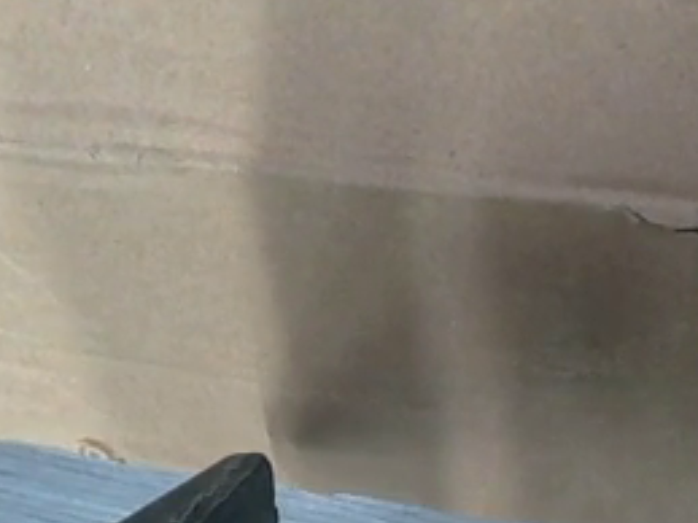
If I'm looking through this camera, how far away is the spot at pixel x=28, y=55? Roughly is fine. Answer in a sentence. Seen from the camera, the spot at pixel x=28, y=55 lies at a depth of 155 mm.
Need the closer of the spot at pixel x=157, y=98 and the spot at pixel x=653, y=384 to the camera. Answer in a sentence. The nearer to the camera, of the spot at pixel x=157, y=98 and the spot at pixel x=653, y=384, is the spot at pixel x=653, y=384.
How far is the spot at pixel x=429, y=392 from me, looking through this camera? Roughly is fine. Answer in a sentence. The spot at pixel x=429, y=392 appears at a camera distance of 142 mm.
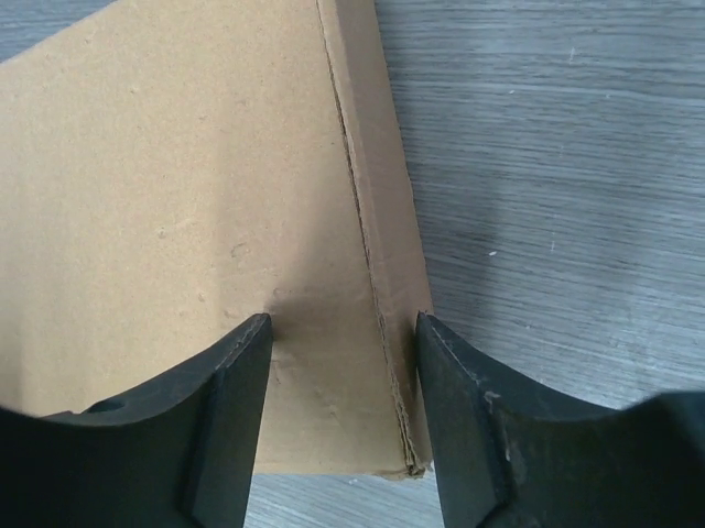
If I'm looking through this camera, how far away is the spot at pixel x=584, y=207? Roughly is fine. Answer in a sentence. Seen from the camera, the spot at pixel x=584, y=207 lies at a depth of 164 mm.
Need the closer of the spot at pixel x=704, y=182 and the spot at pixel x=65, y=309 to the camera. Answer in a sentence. The nearer to the camera, of the spot at pixel x=704, y=182 and the spot at pixel x=65, y=309, is the spot at pixel x=704, y=182.
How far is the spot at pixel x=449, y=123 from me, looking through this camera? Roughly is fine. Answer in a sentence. The spot at pixel x=449, y=123 appears at a camera distance of 178 mm.
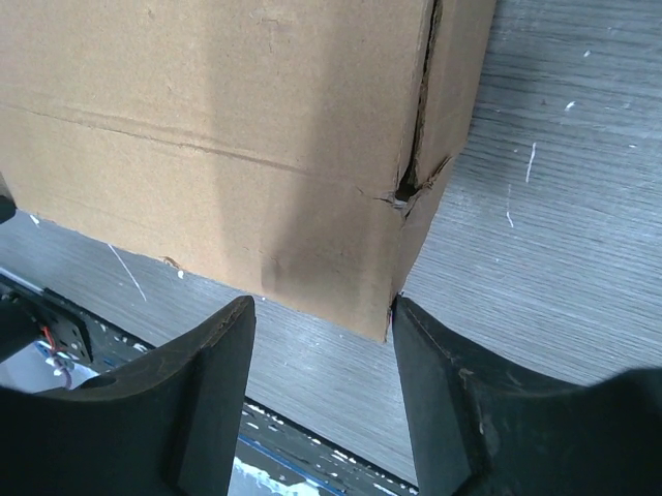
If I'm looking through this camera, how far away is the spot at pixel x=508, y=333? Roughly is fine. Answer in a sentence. Seen from the camera, the spot at pixel x=508, y=333 lies at a depth of 211 mm.
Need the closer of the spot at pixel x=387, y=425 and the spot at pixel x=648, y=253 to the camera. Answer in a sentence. The nearer to the camera, of the spot at pixel x=387, y=425 and the spot at pixel x=648, y=253, is the spot at pixel x=648, y=253.
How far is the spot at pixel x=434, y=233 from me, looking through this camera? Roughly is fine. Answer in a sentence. The spot at pixel x=434, y=233 appears at a camera distance of 203 mm.
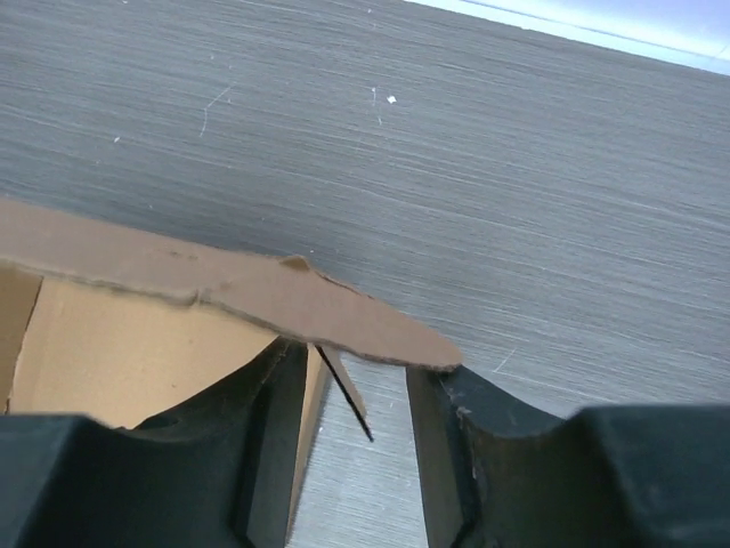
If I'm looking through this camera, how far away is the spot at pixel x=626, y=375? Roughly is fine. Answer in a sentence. Seen from the camera, the spot at pixel x=626, y=375 lies at a depth of 382 mm.
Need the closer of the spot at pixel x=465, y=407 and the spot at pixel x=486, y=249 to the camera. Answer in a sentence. The nearer to the camera, of the spot at pixel x=465, y=407 and the spot at pixel x=486, y=249, is the spot at pixel x=465, y=407.
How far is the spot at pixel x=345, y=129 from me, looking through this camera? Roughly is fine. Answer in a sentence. The spot at pixel x=345, y=129 appears at a camera distance of 418 mm.
